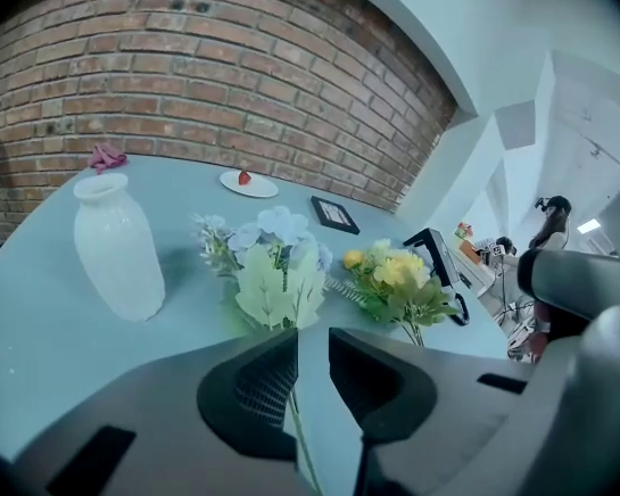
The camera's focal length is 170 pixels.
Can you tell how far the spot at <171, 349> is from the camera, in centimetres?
11.7 cm
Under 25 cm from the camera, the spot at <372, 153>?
no
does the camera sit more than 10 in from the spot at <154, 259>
no
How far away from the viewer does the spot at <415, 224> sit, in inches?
31.2 in
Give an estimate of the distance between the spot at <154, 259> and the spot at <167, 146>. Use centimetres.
47.8 cm
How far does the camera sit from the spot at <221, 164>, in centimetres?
46.9 cm
